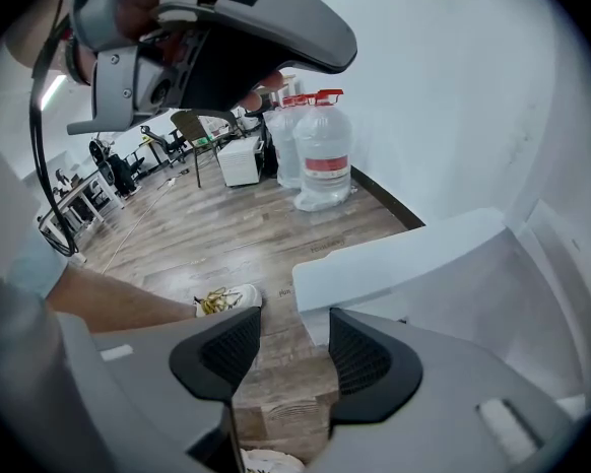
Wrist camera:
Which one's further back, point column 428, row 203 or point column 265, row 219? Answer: Point column 265, row 219
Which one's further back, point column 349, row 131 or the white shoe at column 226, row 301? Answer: Point column 349, row 131
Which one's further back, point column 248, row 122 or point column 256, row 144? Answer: Point column 248, row 122
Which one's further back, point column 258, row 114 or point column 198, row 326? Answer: Point column 258, row 114
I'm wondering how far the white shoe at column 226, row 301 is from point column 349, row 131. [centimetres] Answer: 79.0 cm
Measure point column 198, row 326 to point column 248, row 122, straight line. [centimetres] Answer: 387.3 cm
